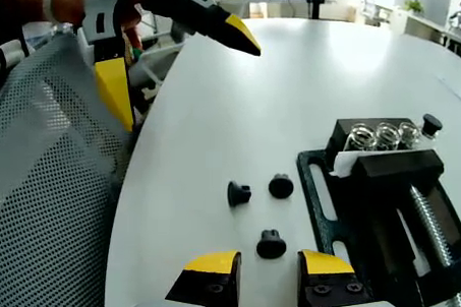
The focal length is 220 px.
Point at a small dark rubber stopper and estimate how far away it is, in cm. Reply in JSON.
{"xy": [271, 247], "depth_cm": 12.5}
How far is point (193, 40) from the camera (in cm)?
48.0
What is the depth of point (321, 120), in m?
0.233
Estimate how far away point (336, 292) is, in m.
0.062
